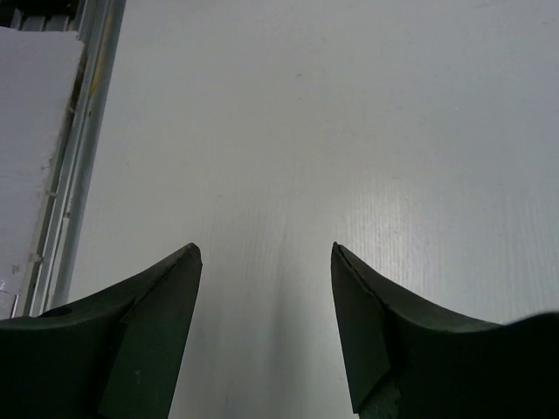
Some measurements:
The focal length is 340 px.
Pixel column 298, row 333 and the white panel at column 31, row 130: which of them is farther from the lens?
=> the white panel at column 31, row 130
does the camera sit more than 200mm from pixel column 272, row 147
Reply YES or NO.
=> YES
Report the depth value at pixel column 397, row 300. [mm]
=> about 87mm
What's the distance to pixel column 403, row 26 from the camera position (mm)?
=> about 344mm
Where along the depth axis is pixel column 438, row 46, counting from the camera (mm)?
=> about 335mm
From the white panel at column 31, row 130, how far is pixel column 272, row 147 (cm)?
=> about 25.7cm
